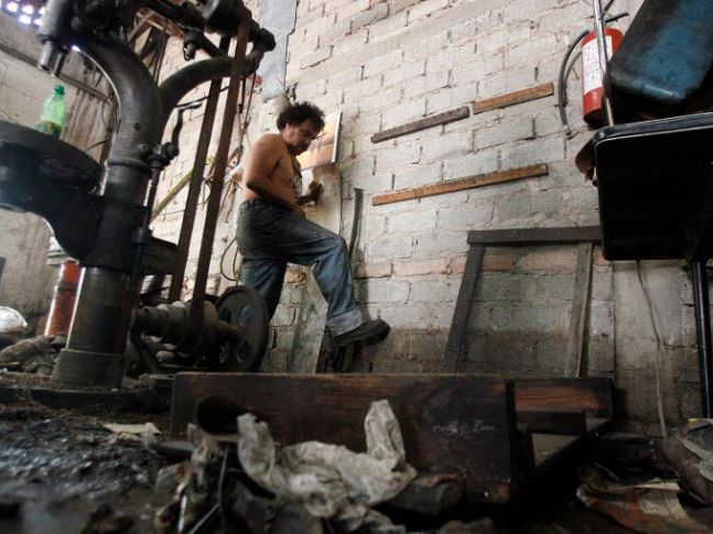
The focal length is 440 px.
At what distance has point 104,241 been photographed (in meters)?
1.54

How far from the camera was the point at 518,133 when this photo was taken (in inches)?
96.8

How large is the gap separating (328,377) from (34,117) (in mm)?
5612

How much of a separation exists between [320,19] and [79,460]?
365 cm

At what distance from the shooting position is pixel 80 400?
1.33m

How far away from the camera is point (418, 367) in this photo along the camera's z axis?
2412mm

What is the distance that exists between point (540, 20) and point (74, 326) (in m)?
2.81

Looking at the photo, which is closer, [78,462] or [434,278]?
[78,462]

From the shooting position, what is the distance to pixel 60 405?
1277mm

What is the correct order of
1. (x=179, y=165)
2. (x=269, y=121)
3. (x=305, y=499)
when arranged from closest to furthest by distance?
(x=305, y=499), (x=269, y=121), (x=179, y=165)

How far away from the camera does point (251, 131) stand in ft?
12.6

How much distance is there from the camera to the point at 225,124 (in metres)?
2.04

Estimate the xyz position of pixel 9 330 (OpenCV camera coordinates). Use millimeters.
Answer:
(-1770, 326, 2153)

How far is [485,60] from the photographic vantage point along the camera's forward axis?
2.69 m

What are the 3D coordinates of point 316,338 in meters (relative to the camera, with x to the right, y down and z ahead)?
(-0.25, 0.44, 2.70)

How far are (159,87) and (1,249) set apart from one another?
4.19 meters

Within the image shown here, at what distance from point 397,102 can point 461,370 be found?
1.82 metres

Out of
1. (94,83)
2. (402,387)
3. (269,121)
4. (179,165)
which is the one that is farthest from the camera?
(94,83)

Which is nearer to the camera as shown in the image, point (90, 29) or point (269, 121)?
point (90, 29)

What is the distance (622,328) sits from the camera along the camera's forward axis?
198 cm

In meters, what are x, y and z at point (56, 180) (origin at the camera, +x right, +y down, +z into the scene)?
(-0.98, -0.28, 1.39)

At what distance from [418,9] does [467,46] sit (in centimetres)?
57

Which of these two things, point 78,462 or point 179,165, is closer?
point 78,462
